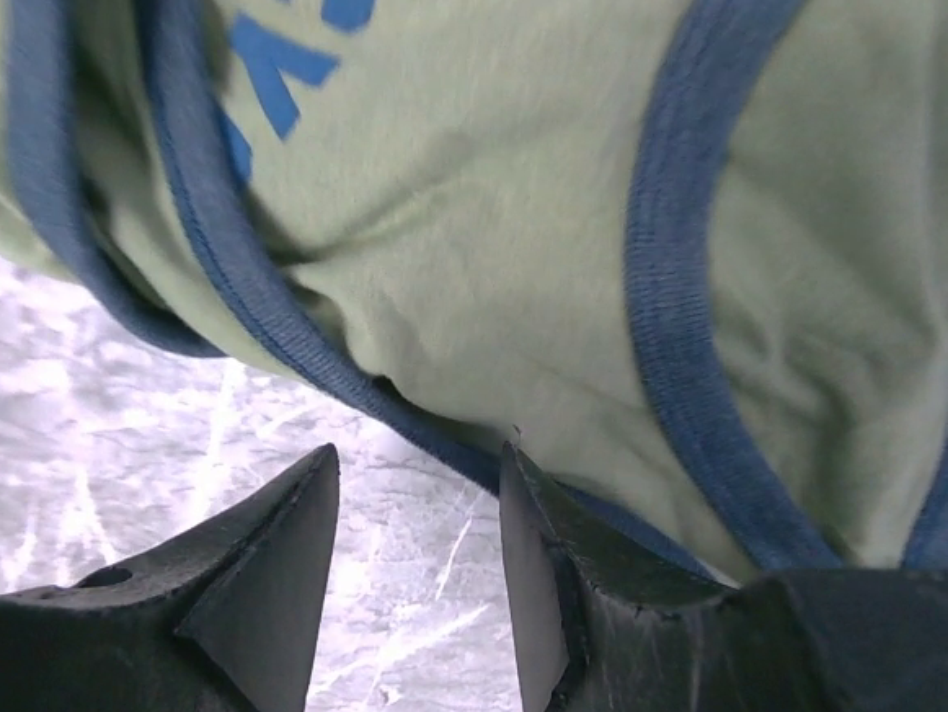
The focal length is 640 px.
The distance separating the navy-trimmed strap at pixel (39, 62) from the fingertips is 11.0 centimeters.
